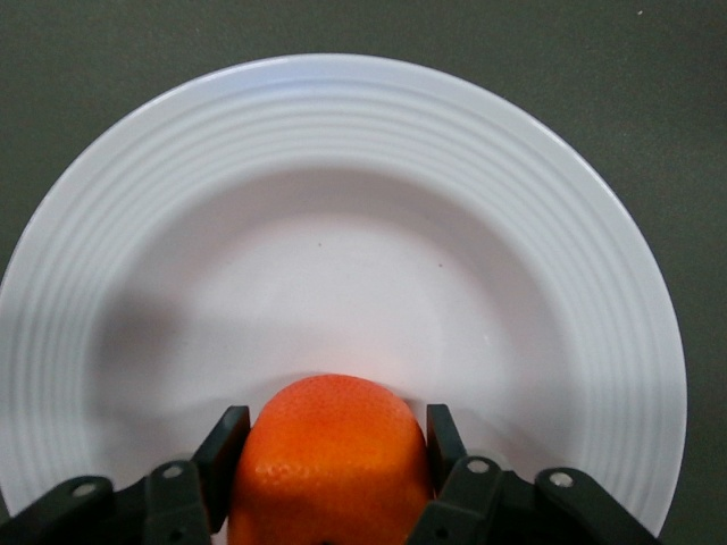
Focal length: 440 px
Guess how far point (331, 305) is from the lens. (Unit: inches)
6.3 in.

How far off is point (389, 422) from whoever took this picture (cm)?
13.6 cm.

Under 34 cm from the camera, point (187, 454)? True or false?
True.

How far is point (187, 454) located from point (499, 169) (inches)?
5.7 in.

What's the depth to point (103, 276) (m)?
0.143 m.

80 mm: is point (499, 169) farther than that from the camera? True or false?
True.

